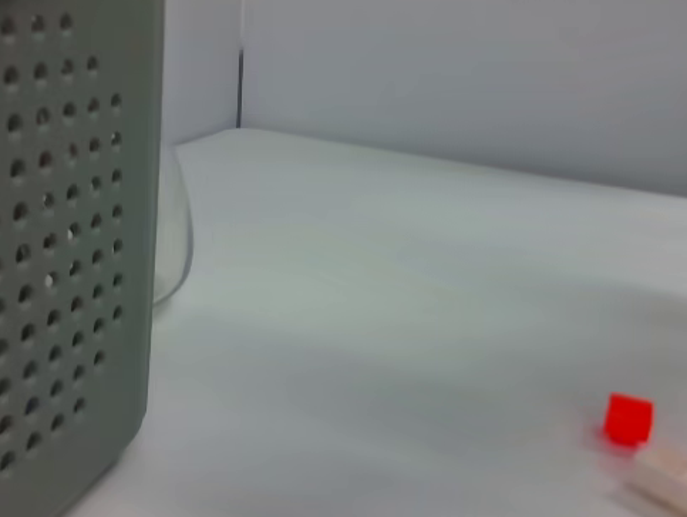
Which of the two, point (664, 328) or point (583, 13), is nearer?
point (664, 328)

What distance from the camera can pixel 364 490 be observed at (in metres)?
0.280

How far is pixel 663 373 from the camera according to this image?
382 mm

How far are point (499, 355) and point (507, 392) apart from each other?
3.4 centimetres

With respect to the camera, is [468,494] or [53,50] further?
[468,494]

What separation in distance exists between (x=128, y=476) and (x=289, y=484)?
52mm

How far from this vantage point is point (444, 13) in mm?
715

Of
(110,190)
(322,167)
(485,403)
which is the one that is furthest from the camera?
(322,167)

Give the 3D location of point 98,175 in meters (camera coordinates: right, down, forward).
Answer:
(-0.064, -0.022, 0.225)

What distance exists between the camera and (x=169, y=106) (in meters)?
0.694

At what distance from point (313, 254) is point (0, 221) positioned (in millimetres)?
301

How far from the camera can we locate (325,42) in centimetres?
75.2

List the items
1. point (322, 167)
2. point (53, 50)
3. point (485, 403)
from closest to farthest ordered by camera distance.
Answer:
point (53, 50)
point (485, 403)
point (322, 167)

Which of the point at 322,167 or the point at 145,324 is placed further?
the point at 322,167

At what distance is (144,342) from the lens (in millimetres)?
269

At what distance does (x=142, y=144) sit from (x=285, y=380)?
5.25 inches

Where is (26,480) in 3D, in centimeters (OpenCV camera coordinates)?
(-8.2, 5.7, 21.9)

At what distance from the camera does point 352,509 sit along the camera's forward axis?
270mm

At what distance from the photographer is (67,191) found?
0.711 ft

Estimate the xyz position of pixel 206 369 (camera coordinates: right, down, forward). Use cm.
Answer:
(-5.5, 4.5, 34.7)

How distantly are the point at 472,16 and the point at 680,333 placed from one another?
37.0 centimetres

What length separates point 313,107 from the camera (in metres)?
0.773

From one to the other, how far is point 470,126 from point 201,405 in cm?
47.4
